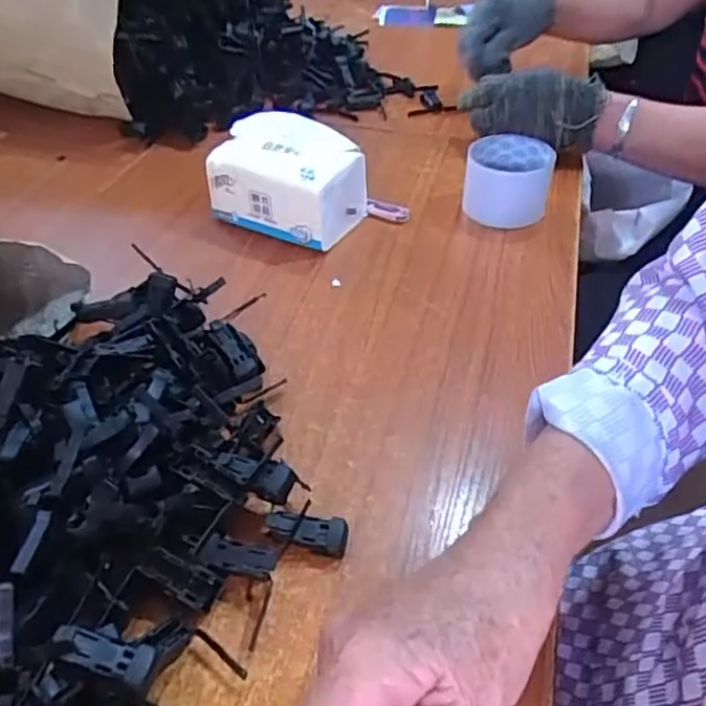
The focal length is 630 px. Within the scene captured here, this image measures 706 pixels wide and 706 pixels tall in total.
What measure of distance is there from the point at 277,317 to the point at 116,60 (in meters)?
0.38

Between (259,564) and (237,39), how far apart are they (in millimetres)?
719

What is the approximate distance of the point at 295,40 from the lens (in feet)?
3.12

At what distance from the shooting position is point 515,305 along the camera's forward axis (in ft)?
1.79

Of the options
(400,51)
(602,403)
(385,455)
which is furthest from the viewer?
(400,51)

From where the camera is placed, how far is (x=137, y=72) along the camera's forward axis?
2.342 feet

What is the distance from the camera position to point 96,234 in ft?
2.02

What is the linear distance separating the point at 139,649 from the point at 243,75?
740 millimetres

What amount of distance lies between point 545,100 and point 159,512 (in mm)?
584

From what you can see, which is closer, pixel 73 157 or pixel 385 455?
pixel 385 455

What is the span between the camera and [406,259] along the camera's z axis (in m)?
0.60

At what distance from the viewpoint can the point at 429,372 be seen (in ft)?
1.61

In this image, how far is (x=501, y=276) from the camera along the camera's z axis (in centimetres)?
57.4

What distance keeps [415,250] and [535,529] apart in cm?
39.1

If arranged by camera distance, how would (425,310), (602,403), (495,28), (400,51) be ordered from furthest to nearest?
(400,51), (495,28), (425,310), (602,403)

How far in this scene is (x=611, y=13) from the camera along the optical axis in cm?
85.5

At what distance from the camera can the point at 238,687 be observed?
1.058 ft

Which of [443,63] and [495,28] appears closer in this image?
[495,28]

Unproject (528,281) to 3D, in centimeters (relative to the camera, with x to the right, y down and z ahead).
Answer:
(15.7, -6.4, 56.5)

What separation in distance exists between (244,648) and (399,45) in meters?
1.02

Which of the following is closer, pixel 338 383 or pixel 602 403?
pixel 602 403

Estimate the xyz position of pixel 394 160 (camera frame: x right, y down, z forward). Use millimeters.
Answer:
(48, -224, 736)

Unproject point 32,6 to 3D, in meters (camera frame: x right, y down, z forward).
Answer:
(-0.351, -0.379, 0.694)
